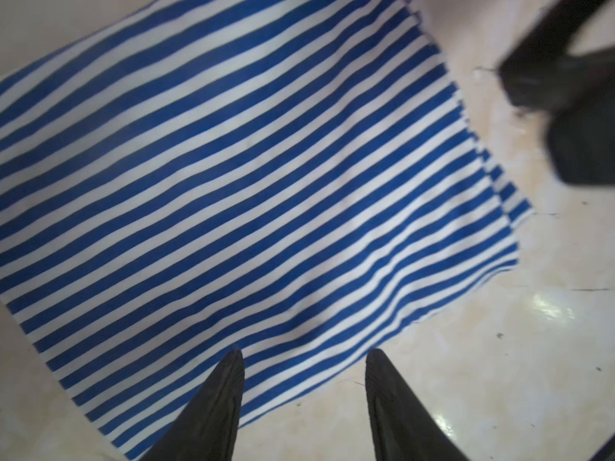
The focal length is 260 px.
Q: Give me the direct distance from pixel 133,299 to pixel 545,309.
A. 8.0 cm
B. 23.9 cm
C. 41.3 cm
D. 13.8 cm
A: B.
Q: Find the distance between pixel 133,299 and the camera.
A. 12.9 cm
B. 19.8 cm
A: A.
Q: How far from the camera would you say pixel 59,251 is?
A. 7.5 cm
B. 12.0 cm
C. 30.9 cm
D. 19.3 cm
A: B.
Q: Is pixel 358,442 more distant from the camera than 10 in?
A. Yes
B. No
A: B.
